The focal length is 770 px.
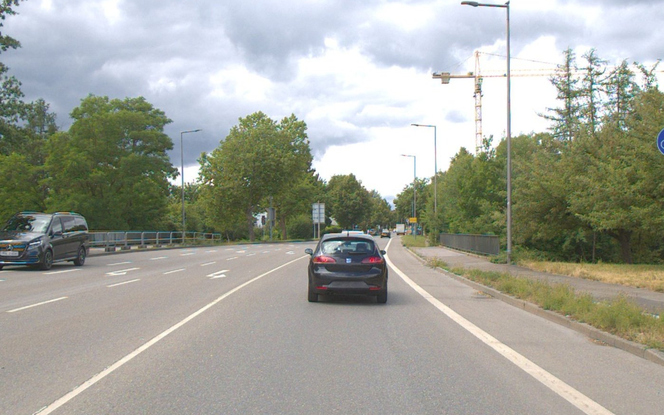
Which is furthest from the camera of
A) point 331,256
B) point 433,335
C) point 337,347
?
point 331,256

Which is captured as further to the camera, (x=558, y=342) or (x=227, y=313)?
(x=227, y=313)

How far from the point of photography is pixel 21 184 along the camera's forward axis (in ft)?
194

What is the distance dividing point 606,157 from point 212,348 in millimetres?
20415

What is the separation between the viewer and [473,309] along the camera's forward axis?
14.9m

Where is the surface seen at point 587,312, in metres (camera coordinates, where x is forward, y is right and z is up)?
(12.52, 4.20, -1.64)

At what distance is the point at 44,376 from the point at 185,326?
3.88 metres

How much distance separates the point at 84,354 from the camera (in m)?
9.02

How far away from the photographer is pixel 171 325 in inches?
460

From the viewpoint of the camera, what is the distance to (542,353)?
9.51 m

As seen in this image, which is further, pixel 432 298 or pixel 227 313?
pixel 432 298

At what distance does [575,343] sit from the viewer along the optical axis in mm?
10353

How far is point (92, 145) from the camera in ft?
200

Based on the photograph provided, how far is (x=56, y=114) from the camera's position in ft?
218

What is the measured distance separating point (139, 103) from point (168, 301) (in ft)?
161

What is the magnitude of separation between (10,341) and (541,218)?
26.5m

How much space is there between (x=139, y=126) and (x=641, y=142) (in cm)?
4402

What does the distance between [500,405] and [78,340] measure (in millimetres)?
5827

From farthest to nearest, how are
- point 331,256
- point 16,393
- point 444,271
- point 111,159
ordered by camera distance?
1. point 111,159
2. point 444,271
3. point 331,256
4. point 16,393

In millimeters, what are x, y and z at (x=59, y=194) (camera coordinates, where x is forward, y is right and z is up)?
(64515, -22909, 1044)

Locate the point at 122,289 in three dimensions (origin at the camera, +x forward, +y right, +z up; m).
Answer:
(17.93, -4.92, -1.84)

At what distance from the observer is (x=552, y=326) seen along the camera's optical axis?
12.2 m

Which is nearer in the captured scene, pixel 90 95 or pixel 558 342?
pixel 558 342
